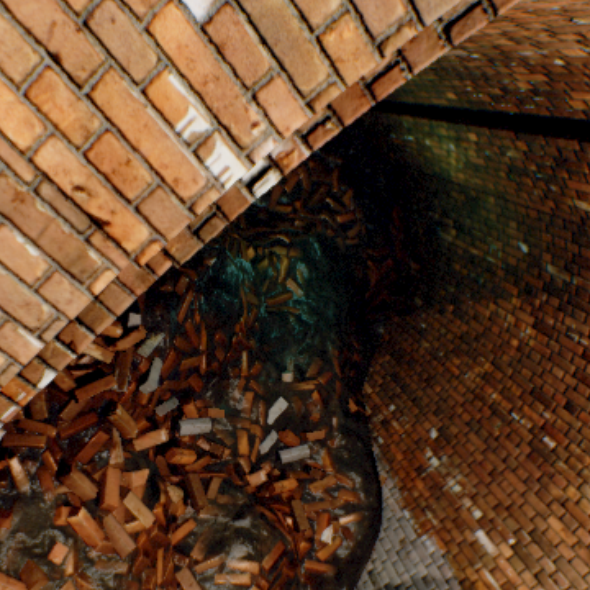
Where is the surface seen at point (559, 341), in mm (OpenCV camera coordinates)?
(2317, 473, 5063)

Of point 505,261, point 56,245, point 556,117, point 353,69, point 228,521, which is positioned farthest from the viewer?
point 505,261

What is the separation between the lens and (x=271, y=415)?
5450 millimetres

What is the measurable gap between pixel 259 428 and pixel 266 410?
0.23m

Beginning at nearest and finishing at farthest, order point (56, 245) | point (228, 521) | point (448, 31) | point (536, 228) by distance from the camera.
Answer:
point (56, 245) → point (448, 31) → point (228, 521) → point (536, 228)

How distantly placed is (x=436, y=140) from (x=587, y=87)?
2237mm

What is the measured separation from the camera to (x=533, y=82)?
3672 mm

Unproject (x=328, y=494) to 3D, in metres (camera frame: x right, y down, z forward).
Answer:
(0.35, 2.16, 5.47)

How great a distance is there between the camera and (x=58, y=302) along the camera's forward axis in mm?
1285

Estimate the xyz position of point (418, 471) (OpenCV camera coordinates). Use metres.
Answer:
(1.34, 1.97, 5.78)

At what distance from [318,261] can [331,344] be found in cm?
110

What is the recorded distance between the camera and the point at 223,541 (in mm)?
4319

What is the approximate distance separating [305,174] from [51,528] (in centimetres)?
508

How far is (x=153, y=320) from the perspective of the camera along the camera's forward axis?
13.9ft

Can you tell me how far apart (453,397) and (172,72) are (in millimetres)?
5605

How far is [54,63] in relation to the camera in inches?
42.6

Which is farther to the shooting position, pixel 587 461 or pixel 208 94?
pixel 587 461

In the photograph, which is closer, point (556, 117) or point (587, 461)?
point (556, 117)

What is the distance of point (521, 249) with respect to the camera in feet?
17.8

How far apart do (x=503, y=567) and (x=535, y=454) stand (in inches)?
41.9

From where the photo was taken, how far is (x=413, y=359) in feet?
22.8

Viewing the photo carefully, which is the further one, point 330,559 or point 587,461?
point 330,559

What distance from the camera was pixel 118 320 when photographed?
4.00 m
